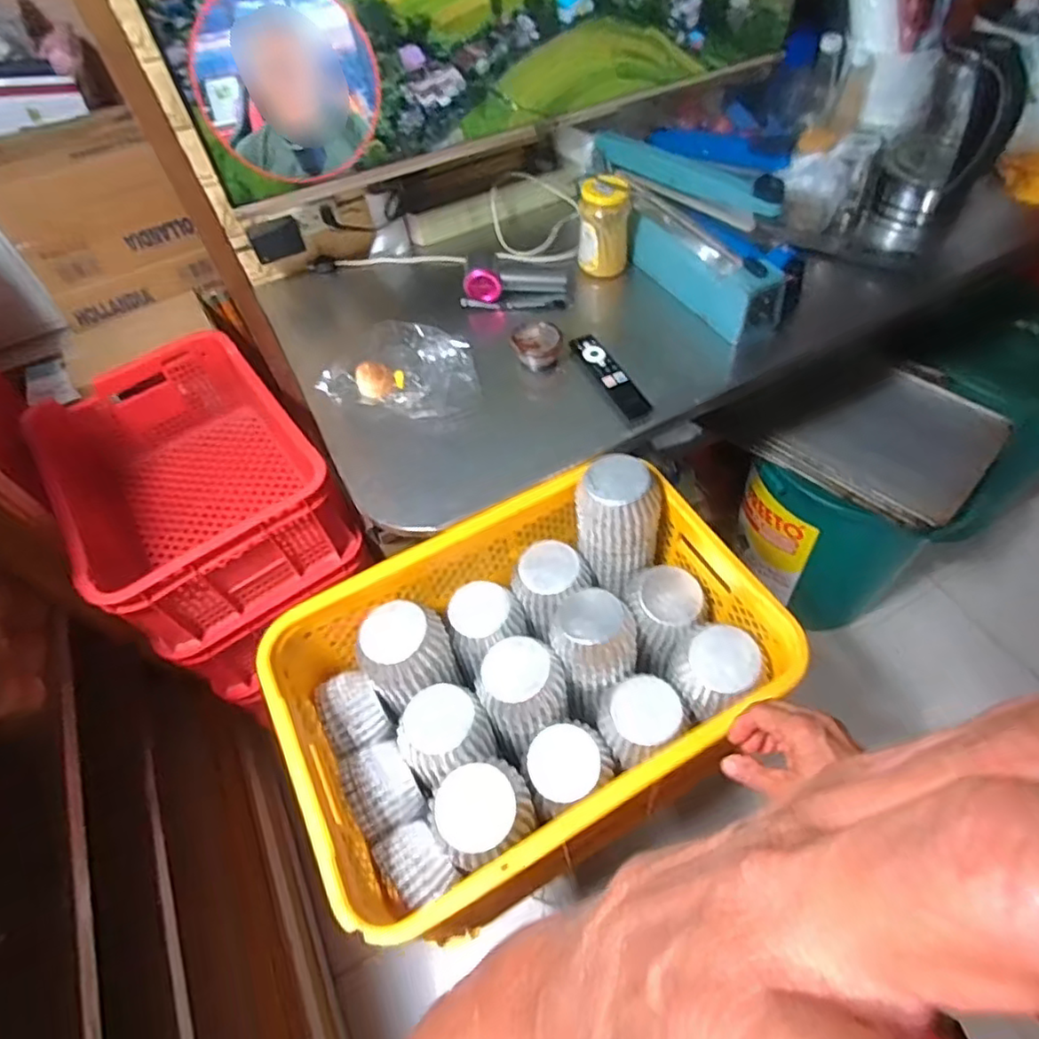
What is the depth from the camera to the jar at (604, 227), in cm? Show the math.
Edges: (605, 174), (604, 279)
Physical size across the view ≈ 16.6 cm
Size in pixels = √((605 - 604)² + (279 - 174)²) = 105 px
Focal length ≈ 620 px
Distance from the camera = focal length · physical size / size in pixels = 620 · 16.6 / 105 = 98.0 cm
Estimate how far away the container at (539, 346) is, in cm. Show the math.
Edges: (510, 340), (562, 340)
Physical size across the view ≈ 7.4 cm
Size in pixels = 562 - 510 = 52 px
Distance from the camera = focal length · physical size / size in pixels = 620 · 7.4 / 52 = 88.2 cm
